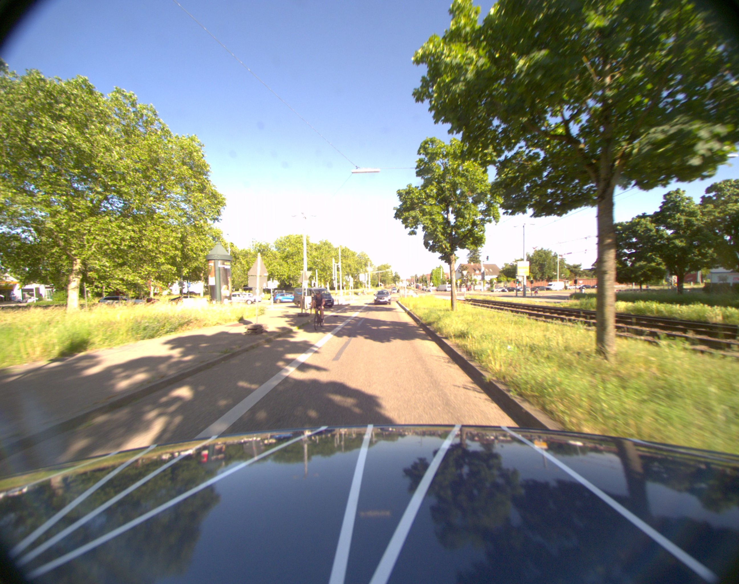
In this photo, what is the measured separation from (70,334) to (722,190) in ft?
176

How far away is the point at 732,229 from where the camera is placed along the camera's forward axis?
28486mm

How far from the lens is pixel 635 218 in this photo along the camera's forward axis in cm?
3224

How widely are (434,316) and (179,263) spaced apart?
25.4 meters

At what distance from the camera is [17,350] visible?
19.5 feet

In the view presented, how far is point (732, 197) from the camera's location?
28.2 m

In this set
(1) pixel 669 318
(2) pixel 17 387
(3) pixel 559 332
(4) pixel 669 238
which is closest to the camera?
(2) pixel 17 387

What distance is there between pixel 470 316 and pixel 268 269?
57.8 m

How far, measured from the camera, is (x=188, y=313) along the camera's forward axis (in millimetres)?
11665

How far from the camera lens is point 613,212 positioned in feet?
13.7

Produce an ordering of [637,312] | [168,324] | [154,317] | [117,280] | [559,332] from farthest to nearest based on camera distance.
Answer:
1. [117,280]
2. [637,312]
3. [168,324]
4. [154,317]
5. [559,332]

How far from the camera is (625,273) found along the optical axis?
40.9 m

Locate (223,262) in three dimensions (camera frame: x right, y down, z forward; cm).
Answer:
(-1048, -231, 1842)

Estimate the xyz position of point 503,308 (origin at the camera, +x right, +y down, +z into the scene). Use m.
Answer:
(10.54, 1.11, 20.66)

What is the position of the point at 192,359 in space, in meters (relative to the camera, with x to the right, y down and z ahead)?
(-4.48, 1.61, 6.52)

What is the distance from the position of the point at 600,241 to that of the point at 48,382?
10.2 meters

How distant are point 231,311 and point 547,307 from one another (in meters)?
21.4

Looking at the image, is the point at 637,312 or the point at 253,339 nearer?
the point at 253,339

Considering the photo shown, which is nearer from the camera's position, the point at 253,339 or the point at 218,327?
the point at 253,339

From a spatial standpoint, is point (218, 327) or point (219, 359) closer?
point (219, 359)

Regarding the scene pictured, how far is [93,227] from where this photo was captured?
19.2 meters

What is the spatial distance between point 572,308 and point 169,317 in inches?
862

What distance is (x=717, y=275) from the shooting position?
51.0 meters
